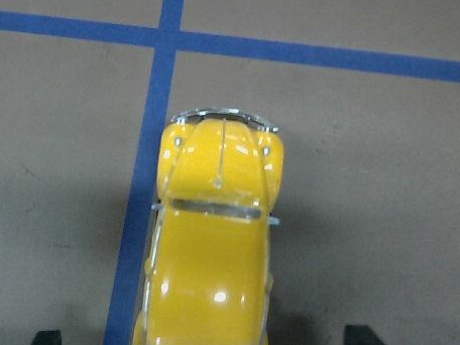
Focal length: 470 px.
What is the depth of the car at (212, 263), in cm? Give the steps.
Real size: about 3.9 cm
Edge pixels: (146, 258), (269, 268)
Size in pixels = sqrt((269 - 146)^2 + (268 - 258)^2) = 123 px
Distance = focal length * real size / size in pixels = 470 * 3.9 / 123 = 14.9 cm
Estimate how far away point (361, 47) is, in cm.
21.1
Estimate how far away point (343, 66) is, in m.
0.210
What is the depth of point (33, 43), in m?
0.222
